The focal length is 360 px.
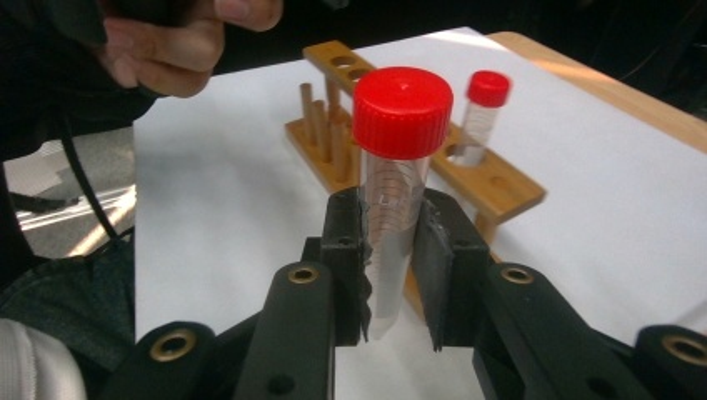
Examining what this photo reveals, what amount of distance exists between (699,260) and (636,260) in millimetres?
44

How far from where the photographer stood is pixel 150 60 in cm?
17.9

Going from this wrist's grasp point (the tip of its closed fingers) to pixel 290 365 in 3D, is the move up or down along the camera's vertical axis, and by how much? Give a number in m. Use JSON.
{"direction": "down", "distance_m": 0.016}

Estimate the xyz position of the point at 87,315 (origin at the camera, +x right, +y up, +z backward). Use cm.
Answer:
(-21.9, -9.6, -29.7)

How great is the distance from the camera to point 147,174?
34.3cm

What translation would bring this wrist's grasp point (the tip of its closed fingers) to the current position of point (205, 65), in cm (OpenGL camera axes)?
(-8.3, 7.4, -6.9)

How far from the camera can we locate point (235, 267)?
26.4 centimetres

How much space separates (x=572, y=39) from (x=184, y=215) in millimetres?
1521

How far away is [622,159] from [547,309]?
0.361 metres

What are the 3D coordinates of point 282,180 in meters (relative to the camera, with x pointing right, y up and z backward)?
(-0.064, 0.017, -0.330)

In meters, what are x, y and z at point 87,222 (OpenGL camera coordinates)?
(-0.866, -0.076, -1.175)

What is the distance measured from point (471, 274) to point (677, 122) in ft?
1.639

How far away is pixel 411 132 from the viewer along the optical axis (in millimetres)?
61

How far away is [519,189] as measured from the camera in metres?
0.192

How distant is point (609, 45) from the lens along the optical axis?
126.4 centimetres

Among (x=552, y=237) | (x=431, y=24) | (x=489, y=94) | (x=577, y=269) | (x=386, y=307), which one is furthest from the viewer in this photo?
(x=431, y=24)

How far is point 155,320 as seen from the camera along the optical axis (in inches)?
9.25

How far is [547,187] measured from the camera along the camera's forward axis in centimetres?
31.5

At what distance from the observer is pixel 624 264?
257 mm

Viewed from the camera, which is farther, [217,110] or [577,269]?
[217,110]

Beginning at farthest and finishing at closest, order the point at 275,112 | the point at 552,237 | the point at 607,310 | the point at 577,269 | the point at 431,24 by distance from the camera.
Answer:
the point at 431,24 > the point at 275,112 > the point at 552,237 > the point at 577,269 > the point at 607,310

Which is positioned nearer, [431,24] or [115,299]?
[115,299]

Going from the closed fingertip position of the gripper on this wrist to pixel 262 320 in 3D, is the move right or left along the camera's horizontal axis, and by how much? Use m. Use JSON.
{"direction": "left", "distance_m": 0.023}

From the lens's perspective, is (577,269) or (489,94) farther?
(577,269)

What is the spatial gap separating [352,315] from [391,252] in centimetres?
2.0

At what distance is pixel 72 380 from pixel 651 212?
0.451 metres

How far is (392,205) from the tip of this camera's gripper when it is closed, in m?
0.034
